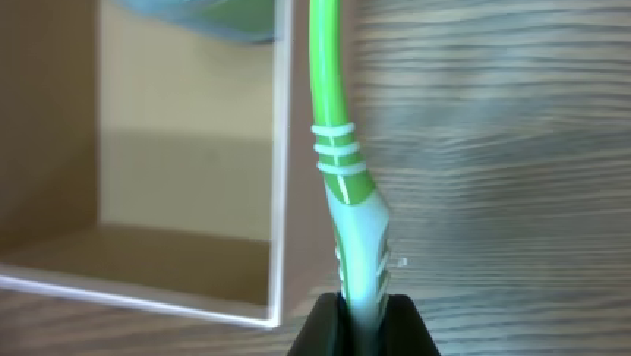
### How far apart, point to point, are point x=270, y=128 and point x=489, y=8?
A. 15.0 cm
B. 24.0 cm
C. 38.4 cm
A

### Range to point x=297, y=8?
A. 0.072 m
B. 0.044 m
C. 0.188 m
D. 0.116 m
C

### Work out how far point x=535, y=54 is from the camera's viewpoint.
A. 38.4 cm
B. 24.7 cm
B

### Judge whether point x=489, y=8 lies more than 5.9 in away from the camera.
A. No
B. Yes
B

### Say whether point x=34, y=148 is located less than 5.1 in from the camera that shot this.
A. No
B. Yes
A

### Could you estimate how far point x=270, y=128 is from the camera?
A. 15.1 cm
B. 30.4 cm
B

